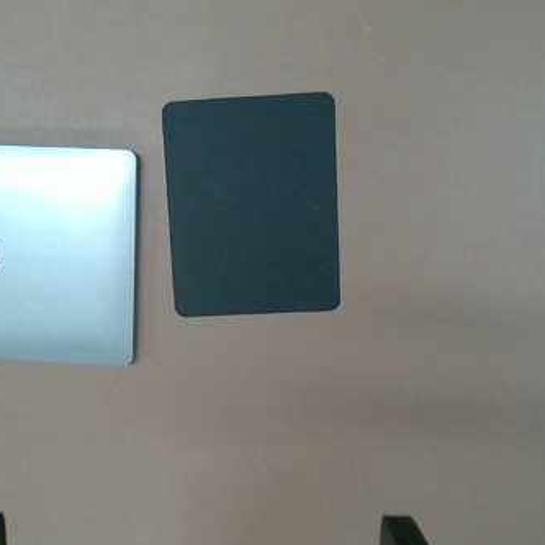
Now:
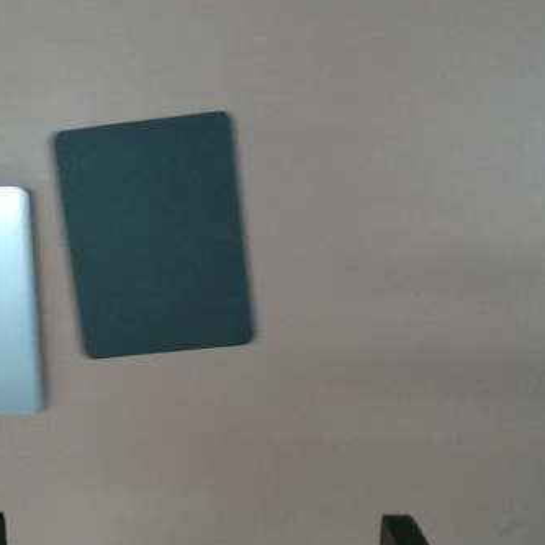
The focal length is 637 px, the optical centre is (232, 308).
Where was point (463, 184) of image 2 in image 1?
[541, 172]
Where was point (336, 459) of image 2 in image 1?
[405, 423]
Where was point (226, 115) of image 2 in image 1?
[328, 96]
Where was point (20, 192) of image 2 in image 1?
[129, 156]
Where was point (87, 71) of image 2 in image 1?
[201, 47]
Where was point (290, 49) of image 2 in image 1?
[391, 39]
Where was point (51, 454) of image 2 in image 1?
[136, 405]
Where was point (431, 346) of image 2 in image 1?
[501, 321]
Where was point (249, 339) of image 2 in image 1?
[333, 306]
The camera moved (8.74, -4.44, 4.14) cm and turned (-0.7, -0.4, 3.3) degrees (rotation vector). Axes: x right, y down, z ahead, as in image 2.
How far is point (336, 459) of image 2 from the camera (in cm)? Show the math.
Match in image 1: (405, 423)
Lens distortion: small
Without the rotation = (405, 423) rotated by (0.7, 0.4, -3.3) degrees = (416, 405)
Shift in x = 416 - 336 = 80 px
Pixels from centre = 416 - 232 = 184 px
Depth = (focal length * move right - pixels from centre * move ahead) / shift = (637 * 8.74 - 184 * 4.14) / 80 = (5567.38 - 761.76) / 80 = 4805.62 / 80 = 60.1 cm
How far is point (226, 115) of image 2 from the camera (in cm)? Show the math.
Match in image 1: (328, 96)
Lens distortion: small
Without the rotation = (328, 96) rotated by (0.7, 0.4, -3.3) degrees = (320, 82)
Shift in x = 320 - 226 = 94 px
Pixels from centre = 320 - 232 = 88 px
Depth = (focal length * move right - pixels from centre * move ahead) / shift = (637 * 8.74 - 88 * 4.14) / 94 = (5567.38 - 364.32) / 94 = 5203.06 / 94 = 55.4 cm
